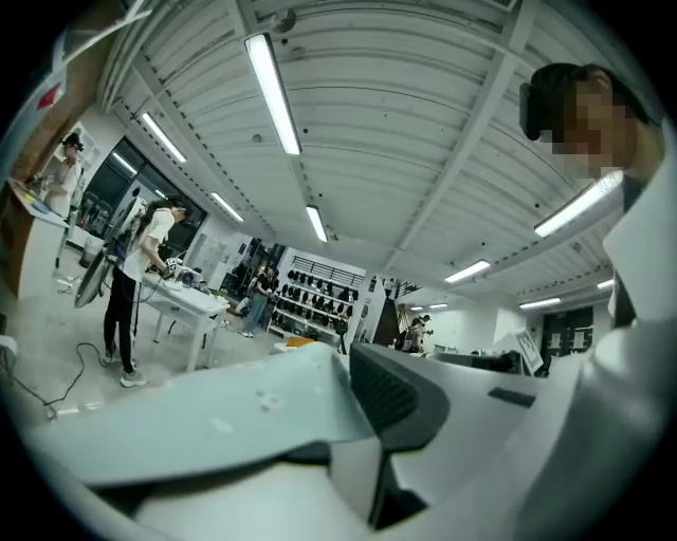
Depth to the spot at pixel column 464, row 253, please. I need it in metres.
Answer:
From the viewpoint of this photo, the spot at pixel column 464, row 253 is 2.59m away.
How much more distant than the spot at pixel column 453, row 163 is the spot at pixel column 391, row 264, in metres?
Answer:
Compared with the spot at pixel column 453, row 163, the spot at pixel column 391, row 264 is farther from the lens by 2.82m.
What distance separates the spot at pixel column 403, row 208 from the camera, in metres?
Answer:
The spot at pixel column 403, row 208 sits 2.27m from the camera.
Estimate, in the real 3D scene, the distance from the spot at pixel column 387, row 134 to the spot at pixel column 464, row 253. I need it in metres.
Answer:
The distance of the spot at pixel column 387, row 134 from the spot at pixel column 464, row 253 is about 2.56m.
